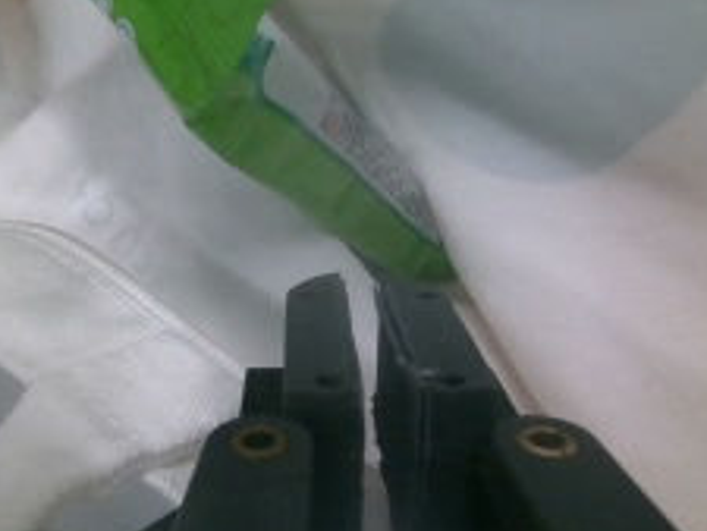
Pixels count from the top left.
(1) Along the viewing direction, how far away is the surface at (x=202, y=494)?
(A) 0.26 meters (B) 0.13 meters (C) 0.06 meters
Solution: C
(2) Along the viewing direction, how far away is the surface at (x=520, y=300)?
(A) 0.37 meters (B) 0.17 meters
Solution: B
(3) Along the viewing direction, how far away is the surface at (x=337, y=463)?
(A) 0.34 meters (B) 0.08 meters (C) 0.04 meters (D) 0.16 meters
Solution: B
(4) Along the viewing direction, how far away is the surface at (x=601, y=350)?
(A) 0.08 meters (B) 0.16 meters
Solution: B
